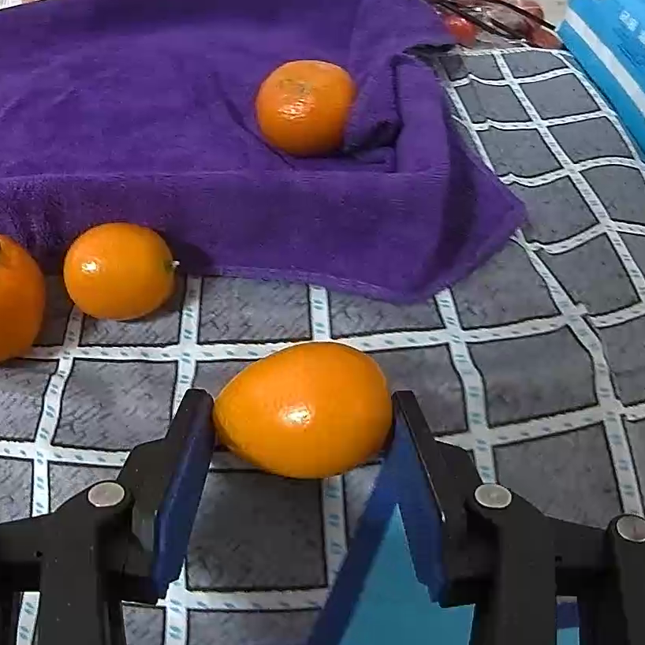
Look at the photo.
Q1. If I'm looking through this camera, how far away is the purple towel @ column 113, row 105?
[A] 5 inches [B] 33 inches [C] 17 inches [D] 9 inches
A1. [D]

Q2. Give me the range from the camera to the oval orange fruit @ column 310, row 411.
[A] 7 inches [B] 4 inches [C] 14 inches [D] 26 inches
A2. [B]

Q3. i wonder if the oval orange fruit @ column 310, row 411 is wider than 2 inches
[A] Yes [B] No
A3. [B]

